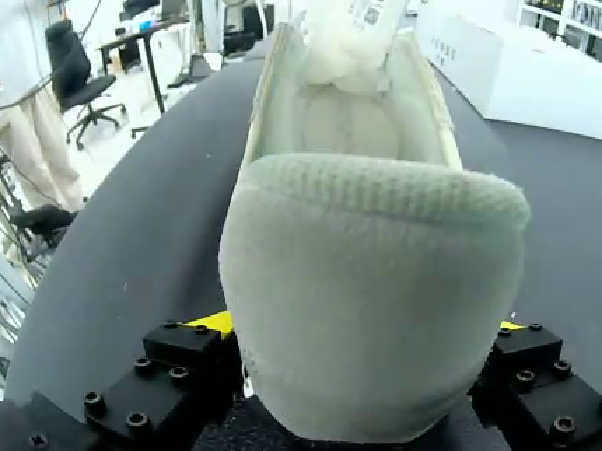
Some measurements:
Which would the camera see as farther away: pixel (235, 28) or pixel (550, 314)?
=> Pixel (235, 28).
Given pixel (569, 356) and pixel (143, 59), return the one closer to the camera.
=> Pixel (569, 356).
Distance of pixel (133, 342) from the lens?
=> 0.136 m.
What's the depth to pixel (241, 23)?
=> 3.368 m.
